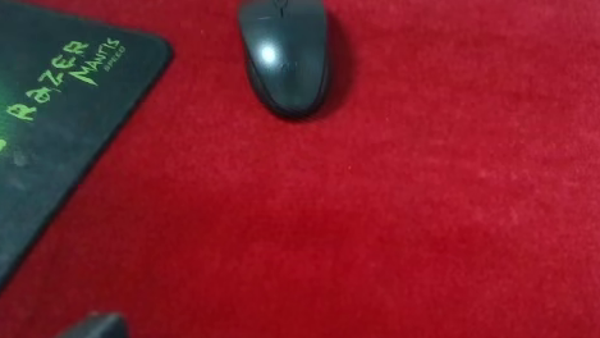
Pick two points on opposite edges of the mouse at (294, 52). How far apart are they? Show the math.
Real size ≈ 4.8 cm
Edge pixels: (248, 60), (326, 47)
Size in the image = √((326 - 248)² + (60 - 47)²) = 79 px
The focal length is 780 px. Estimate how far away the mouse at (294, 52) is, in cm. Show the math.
Depth = focal length · real size / size in the image = 780 · 4.8 / 79 = 47.4 cm
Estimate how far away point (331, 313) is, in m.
0.398
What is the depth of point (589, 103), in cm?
50.2
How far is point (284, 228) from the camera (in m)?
0.431
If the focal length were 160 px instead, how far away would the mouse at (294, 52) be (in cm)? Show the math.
Depth = focal length · real size / size in the image = 160 · 4.8 / 79 = 9.7 cm
